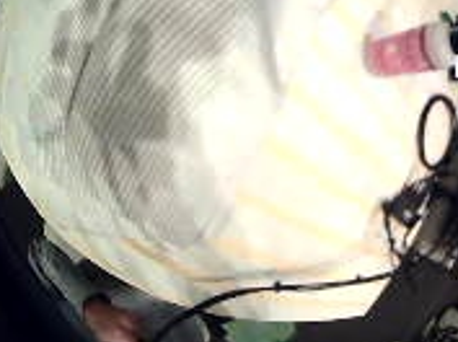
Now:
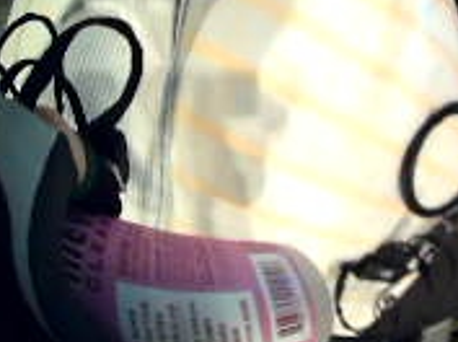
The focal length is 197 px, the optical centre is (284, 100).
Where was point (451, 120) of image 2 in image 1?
[441, 104]
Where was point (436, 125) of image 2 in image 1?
[434, 102]
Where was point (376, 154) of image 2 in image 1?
[410, 109]
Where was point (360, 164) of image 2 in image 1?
[404, 114]
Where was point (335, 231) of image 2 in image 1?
[386, 166]
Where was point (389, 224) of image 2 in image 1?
[410, 167]
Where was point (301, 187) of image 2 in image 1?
[377, 122]
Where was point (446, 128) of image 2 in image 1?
[437, 107]
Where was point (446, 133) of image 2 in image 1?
[437, 110]
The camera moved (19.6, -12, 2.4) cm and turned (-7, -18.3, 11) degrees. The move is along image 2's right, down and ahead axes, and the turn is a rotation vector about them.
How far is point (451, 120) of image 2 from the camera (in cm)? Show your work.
Match in image 1: (441, 104)
Lens distortion: too large to triangulate
Estimated depth ≈ 18.8 cm
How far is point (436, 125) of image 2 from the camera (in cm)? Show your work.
Match in image 1: (434, 102)
Lens distortion: too large to triangulate
Estimated depth ≈ 18.3 cm
